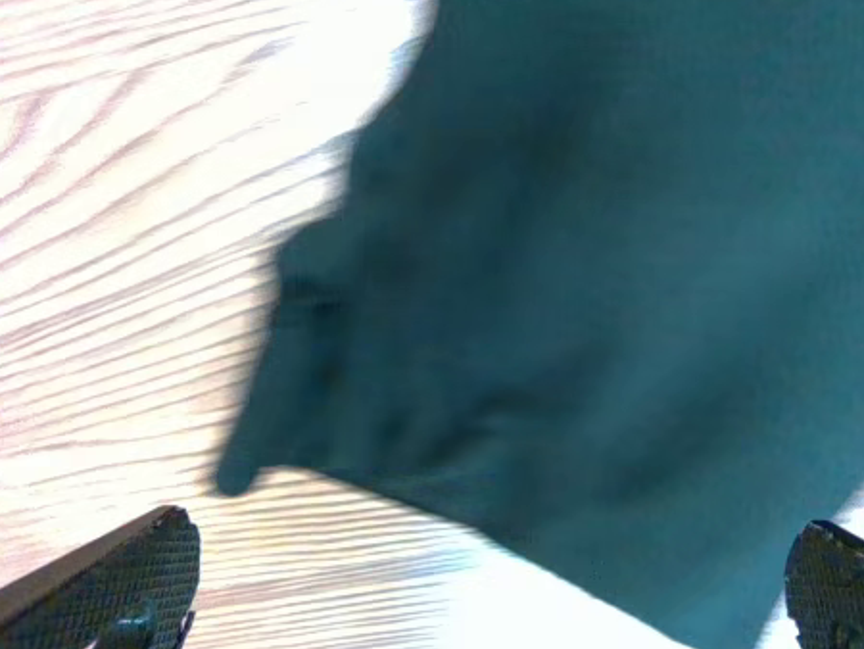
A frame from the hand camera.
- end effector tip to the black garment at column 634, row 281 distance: 14 cm.
